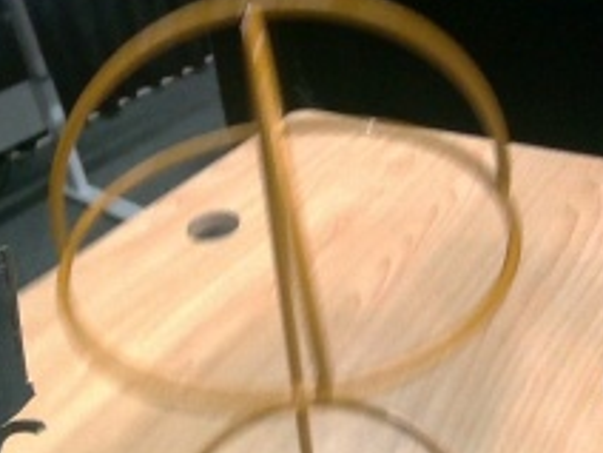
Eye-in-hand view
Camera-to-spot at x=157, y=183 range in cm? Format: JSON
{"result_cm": 194.3}

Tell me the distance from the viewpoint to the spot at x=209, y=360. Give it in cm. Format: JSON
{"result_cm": 42.2}

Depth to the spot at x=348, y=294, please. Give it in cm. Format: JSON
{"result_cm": 46.5}

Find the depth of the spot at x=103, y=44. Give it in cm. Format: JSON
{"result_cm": 240.8}

